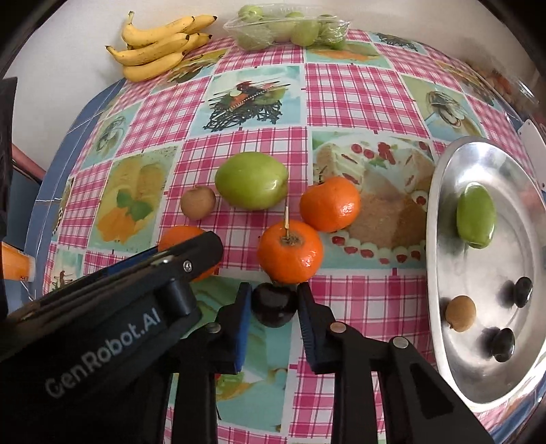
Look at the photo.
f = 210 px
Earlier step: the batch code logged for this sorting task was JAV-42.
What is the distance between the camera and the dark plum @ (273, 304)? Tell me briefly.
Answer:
Looks like 0.109 metres.
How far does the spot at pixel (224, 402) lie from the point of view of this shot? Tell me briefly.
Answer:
Looks like 0.112 metres.
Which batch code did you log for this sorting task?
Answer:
The batch code I logged was JAV-42.
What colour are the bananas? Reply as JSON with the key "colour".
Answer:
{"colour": "yellow"}
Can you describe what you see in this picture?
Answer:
A black gripper is at a small, dark round item on a table with a patterned cloth, surrounded by various fruits, with a metal bowl on the right.
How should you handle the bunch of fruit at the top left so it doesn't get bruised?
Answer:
Lift it gently by the stem.
